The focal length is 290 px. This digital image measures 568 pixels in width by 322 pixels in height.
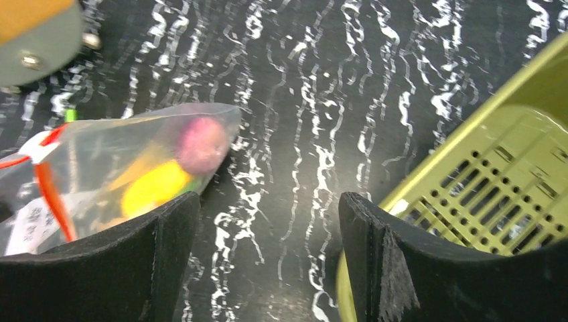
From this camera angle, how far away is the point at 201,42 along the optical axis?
47.8cm

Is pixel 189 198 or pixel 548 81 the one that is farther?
pixel 548 81

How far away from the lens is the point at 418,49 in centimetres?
44.0

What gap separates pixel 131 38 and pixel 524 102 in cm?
60.1

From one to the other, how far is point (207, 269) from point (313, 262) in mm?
145

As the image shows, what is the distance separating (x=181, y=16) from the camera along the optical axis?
494mm

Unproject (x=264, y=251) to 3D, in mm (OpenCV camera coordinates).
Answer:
(-27, 118, 395)

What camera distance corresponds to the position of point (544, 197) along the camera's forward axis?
1.169ft

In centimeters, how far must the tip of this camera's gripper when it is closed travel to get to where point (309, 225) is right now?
25.9

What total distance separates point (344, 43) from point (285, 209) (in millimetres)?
272

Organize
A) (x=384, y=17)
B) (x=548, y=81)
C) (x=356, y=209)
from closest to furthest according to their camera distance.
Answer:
(x=356, y=209) → (x=548, y=81) → (x=384, y=17)

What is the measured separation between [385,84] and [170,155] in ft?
1.05

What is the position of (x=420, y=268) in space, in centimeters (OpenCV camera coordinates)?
(3.1, 2.4, 6.5)

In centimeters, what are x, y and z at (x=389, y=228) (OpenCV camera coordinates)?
(3.3, 2.0, 9.2)

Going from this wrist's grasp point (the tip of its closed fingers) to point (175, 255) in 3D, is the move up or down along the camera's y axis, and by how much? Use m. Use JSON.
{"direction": "down", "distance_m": 0.019}

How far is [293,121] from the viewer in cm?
43.3

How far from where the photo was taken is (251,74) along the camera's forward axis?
45.6cm

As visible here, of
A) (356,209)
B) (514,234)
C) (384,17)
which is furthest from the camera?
(384,17)

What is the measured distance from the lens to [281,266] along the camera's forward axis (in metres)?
0.39

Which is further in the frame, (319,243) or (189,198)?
(319,243)

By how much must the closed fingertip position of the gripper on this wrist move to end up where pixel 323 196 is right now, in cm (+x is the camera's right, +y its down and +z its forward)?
(6.2, 2.8, 25.4)

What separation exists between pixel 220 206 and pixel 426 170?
0.28 meters

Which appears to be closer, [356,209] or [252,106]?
[356,209]

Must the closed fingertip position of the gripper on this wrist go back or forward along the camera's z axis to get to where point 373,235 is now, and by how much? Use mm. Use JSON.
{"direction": "back", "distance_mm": 53}

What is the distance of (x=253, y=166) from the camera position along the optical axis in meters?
0.42

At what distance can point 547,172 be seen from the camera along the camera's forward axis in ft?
1.19

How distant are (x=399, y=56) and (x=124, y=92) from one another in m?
0.44
